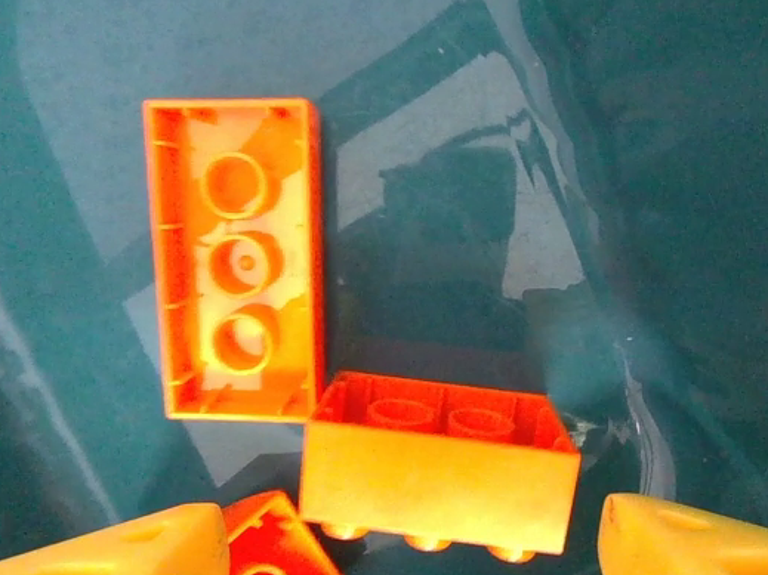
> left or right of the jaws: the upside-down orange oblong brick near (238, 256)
left
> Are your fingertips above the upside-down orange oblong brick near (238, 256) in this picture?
no
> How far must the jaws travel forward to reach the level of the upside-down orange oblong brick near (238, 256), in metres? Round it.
0.04 m
